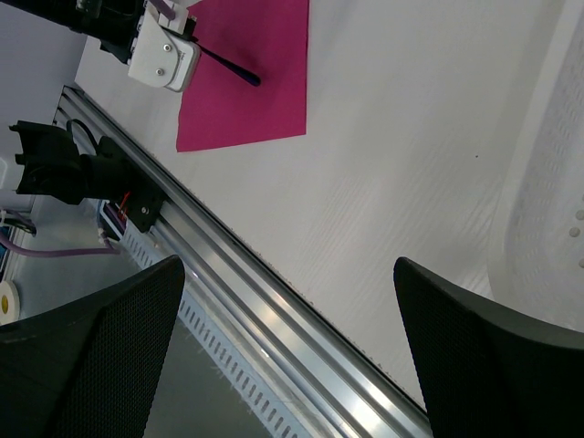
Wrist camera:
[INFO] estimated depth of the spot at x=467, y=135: 27.6 centimetres.
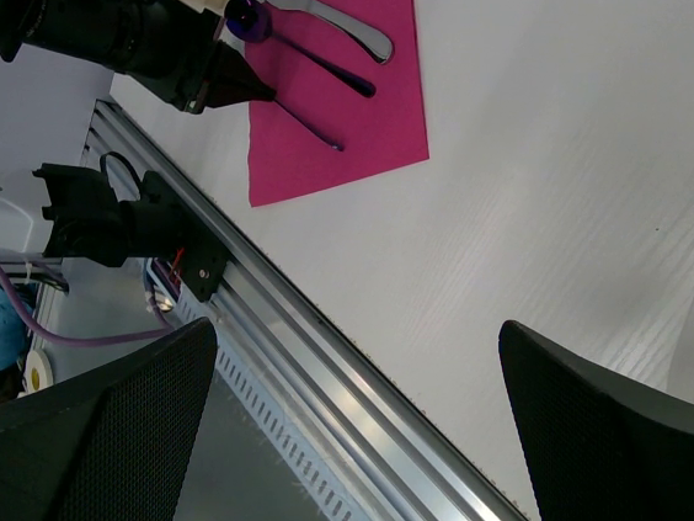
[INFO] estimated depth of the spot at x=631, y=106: 26.5 centimetres.
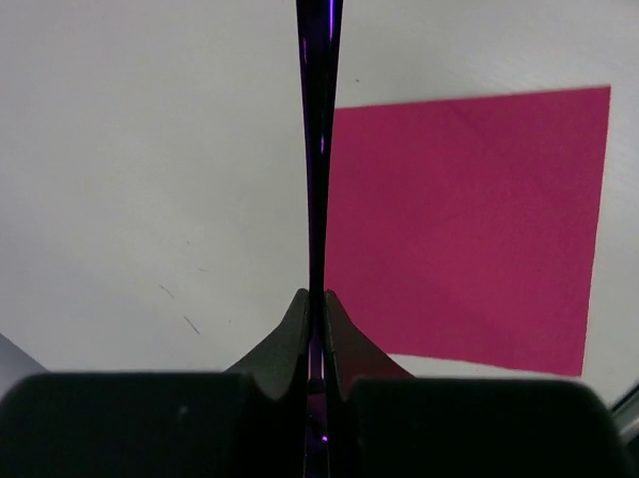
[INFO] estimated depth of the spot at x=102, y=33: 36.7 centimetres.
